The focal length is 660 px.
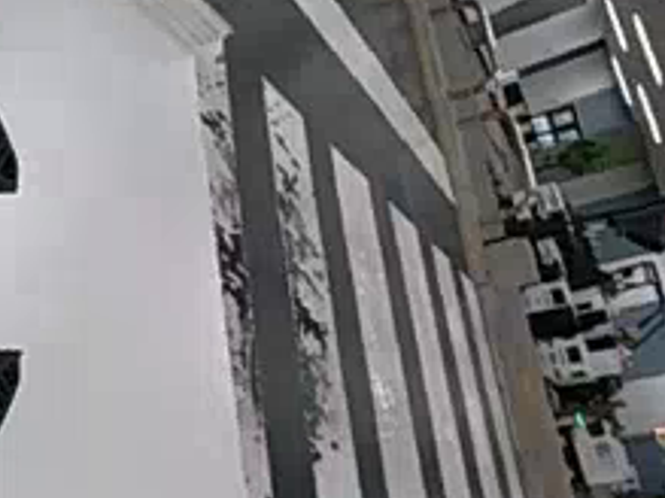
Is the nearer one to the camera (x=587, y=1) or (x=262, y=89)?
(x=262, y=89)

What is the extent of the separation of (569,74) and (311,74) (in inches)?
525.45

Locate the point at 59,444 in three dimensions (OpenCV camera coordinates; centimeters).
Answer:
(-15.6, 11.2, 35.5)

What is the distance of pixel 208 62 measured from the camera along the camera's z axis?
8.008ft

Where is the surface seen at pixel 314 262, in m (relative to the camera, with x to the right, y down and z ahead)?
(-0.091, 0.060, 2.871)

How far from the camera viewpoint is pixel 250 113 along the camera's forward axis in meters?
2.677

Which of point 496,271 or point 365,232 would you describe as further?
point 496,271

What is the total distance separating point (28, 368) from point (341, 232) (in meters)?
2.979

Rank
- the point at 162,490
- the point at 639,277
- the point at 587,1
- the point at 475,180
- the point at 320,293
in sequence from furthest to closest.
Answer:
1. the point at 587,1
2. the point at 639,277
3. the point at 475,180
4. the point at 320,293
5. the point at 162,490

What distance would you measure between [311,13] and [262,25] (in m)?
0.869

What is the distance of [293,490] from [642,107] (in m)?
12.702

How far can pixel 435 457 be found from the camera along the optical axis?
3769 millimetres

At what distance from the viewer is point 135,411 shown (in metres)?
0.423

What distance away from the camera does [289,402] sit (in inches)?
90.67

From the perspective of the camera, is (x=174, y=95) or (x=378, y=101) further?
(x=378, y=101)

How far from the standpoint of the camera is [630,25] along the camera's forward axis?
38.348 feet

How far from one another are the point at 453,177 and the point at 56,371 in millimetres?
6707

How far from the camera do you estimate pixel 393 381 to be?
134.79 inches

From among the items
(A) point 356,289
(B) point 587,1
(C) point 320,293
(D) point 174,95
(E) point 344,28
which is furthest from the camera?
(B) point 587,1

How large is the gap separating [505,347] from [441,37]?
168.00 inches

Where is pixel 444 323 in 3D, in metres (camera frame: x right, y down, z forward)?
(0.772, 0.534, 4.857)

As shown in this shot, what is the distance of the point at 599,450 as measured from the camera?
8.343m

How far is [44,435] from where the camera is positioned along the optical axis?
0.346m
